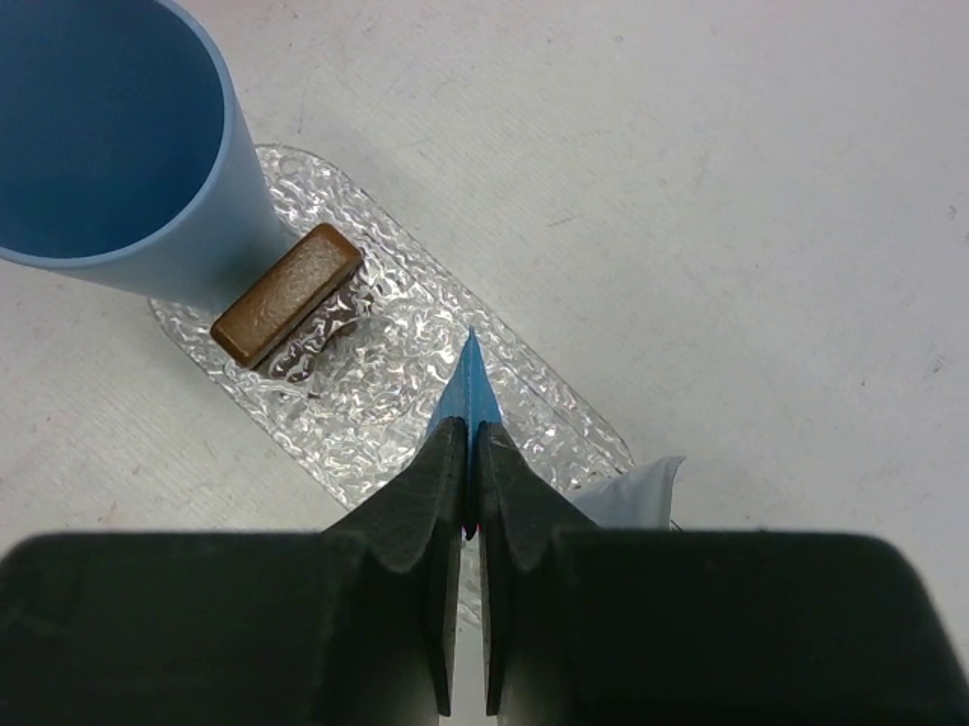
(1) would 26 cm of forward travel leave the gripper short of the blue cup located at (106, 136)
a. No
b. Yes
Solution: a.
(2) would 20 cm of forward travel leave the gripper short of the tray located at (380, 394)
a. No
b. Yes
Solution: a.
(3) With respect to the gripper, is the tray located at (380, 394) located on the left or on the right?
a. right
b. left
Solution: b.
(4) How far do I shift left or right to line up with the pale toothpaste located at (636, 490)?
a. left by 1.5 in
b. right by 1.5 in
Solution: b.
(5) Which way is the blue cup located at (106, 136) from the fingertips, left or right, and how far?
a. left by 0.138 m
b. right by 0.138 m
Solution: a.
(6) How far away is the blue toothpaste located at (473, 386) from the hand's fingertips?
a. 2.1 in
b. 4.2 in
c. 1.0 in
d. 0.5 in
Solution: d.
